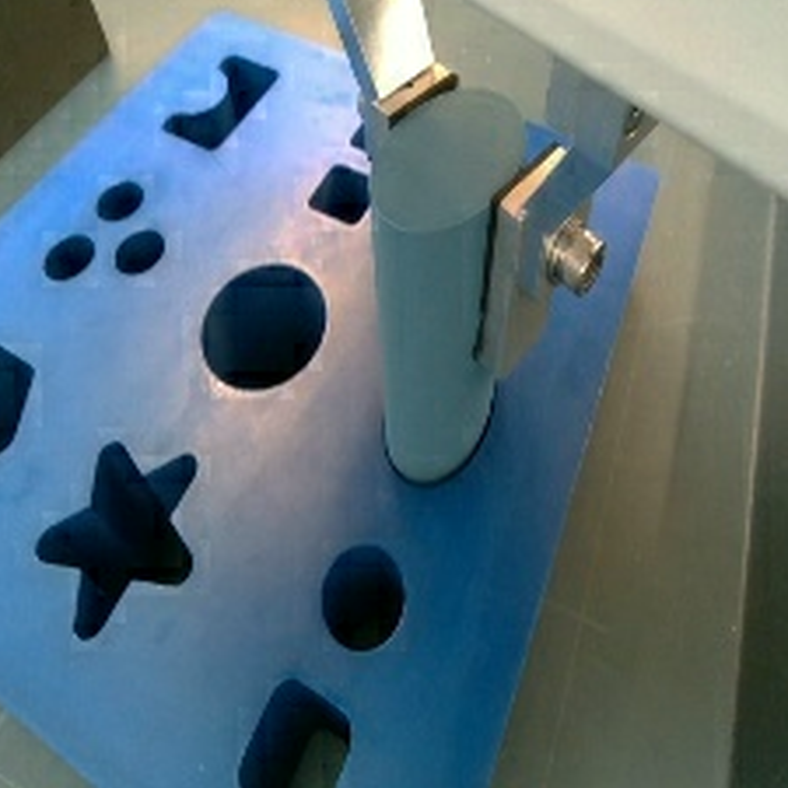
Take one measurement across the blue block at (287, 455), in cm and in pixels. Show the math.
Physical size ≈ 17.1 cm
Opposite edges: (33, 382), (558, 533)
Apparent size = √((558 − 33)² + (533 − 382)²) = 546 px
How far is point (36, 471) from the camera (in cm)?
16.4
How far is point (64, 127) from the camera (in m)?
0.319
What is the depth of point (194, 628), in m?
0.144
